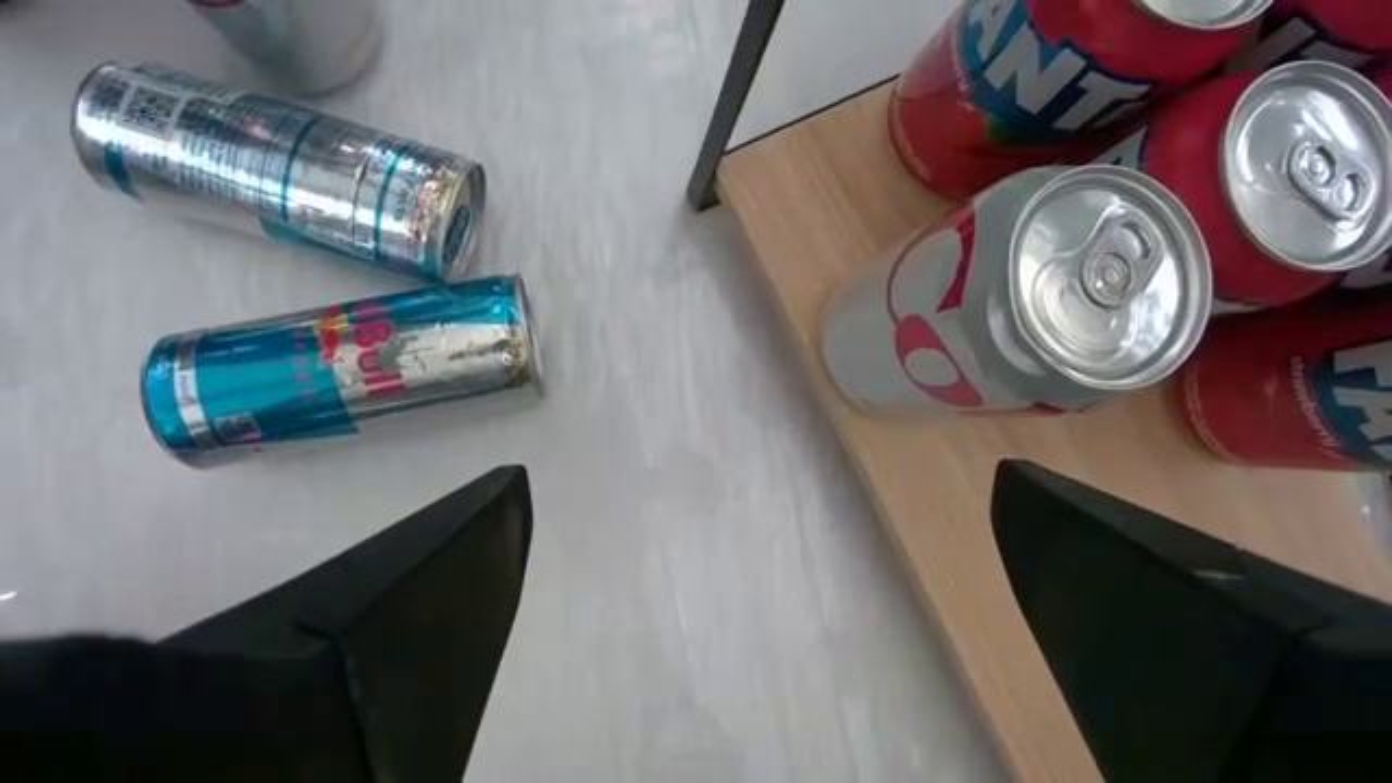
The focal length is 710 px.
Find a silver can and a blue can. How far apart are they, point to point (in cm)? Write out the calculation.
Silver can: pixel (209, 151), depth ≈ 25.0 cm
Blue can: pixel (253, 383), depth ≈ 24.7 cm
Offset in the image plane ≈ 8.5 cm
Depth offset = 25.0 - 24.7 = 0.3 cm
Straight-line distance = sqrt(offset in the image plane^2 + depth offset^2) = sqrt(8.5^2 + 0.3^2) = 8.5 cm
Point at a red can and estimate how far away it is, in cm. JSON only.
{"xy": [1036, 68], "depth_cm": 20.0}
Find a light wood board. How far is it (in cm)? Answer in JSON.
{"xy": [818, 192], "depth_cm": 28.6}
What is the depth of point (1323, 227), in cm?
17.5
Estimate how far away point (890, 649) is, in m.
0.323
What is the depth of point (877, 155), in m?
0.289
